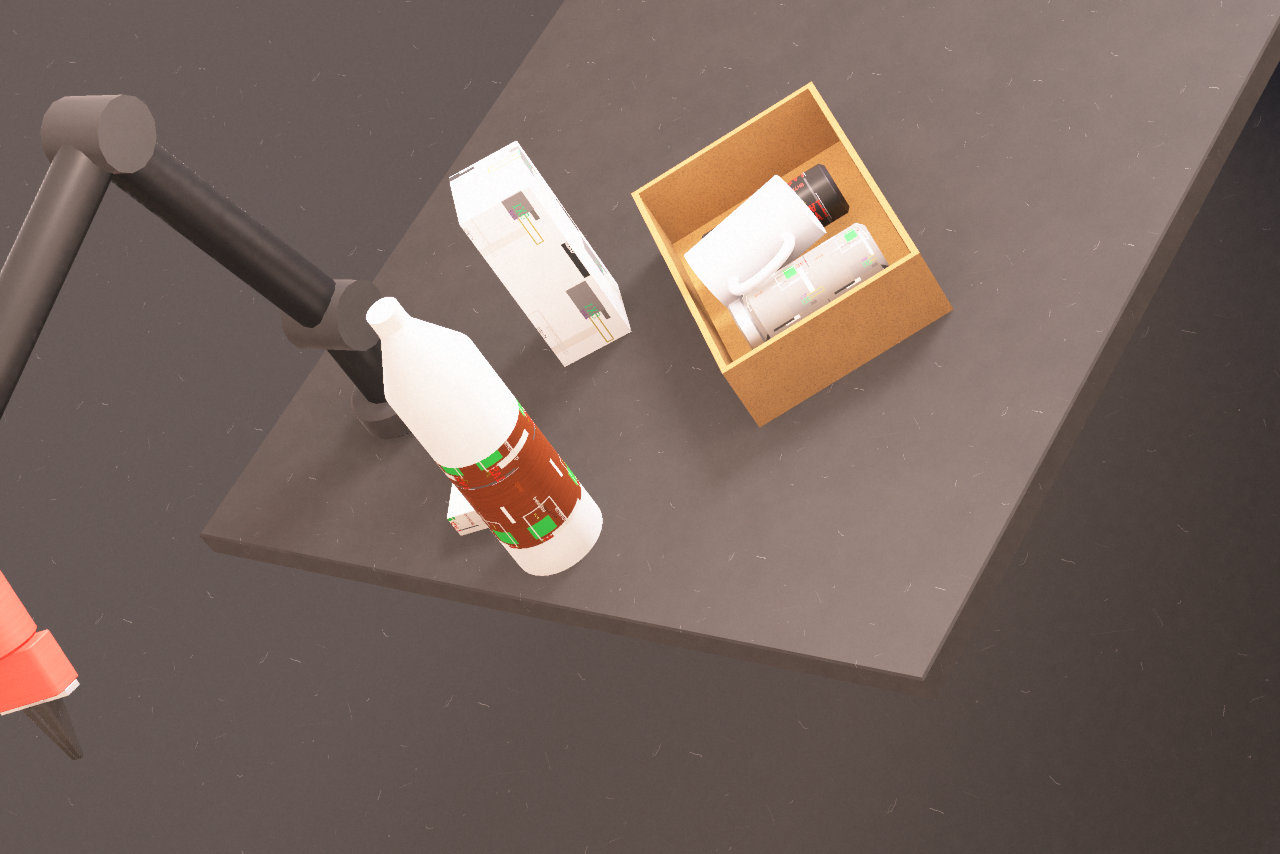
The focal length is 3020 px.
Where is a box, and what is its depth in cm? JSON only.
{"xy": [539, 253], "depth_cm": 276.6}
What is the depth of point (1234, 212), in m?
3.730
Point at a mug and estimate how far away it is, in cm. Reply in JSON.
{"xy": [755, 242], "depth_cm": 269.6}
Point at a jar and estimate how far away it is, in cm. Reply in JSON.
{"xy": [807, 284], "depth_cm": 265.8}
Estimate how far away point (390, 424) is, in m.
2.890
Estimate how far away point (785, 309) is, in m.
2.659
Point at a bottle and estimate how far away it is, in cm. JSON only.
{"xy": [484, 441], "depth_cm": 256.4}
